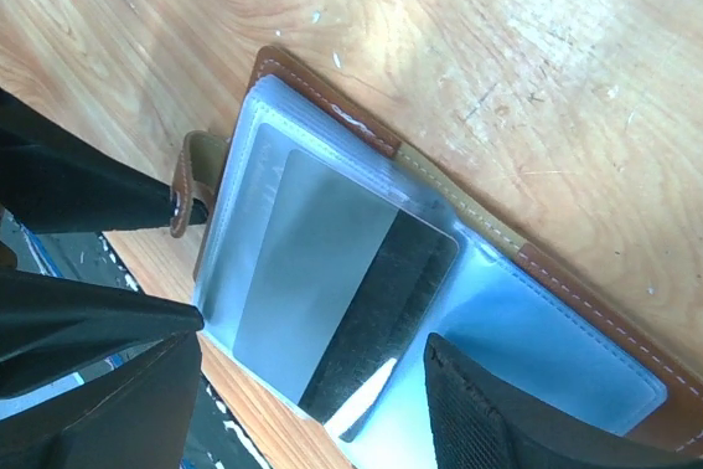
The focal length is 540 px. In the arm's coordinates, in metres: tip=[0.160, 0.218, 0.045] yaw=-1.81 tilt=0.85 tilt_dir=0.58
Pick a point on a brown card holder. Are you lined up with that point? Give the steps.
Brown card holder: pixel (694, 419)
Where the gripper would land if it went straight down: (338, 327)
Gap right in the picture: about 0.089 m
Gap up in the picture: about -0.002 m
Picture right, in the arm's axes = (cos(yaw), sin(yaw)) = (cos(-1.81), sin(-1.81)) = (-0.237, -0.972)
Picture up, in the arm's axes = (-sin(yaw), cos(yaw)) = (0.972, -0.237)
Move = gap right * picture right + gap up * picture up = 0.089 * (-0.237, -0.972) + (-0.002) * (0.972, -0.237) = (-0.023, -0.086) m
New position = tip + move = (0.160, 0.218) + (-0.023, -0.086) = (0.137, 0.132) m
Length of the move = sqrt((-0.023)^2 + (-0.086)^2) = 0.089 m
Lined up (within 0.02 m)? 0.089 >= 0.02, so no
